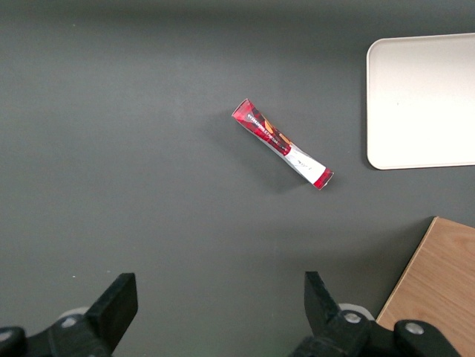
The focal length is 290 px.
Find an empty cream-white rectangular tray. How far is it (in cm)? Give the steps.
Pixel: (421, 101)
Endpoints: (420, 36), (420, 167)
Apparent size = 167 - 36 = 131 px
Physical size ≈ 26.7 cm
Distance from the camera = focal length * physical size / apparent size = 290 * 26.7 / 131 = 59.1 cm
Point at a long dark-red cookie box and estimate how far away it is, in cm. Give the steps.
Pixel: (283, 143)
Endpoints: (238, 106), (326, 183)
Apparent size = sqrt((326 - 238)^2 + (183 - 106)^2) = 117 px
Physical size ≈ 21.2 cm
Distance from the camera = focal length * physical size / apparent size = 290 * 21.2 / 117 = 52.5 cm
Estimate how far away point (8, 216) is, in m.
0.66
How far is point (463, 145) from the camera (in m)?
0.61
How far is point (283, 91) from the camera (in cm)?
60.6
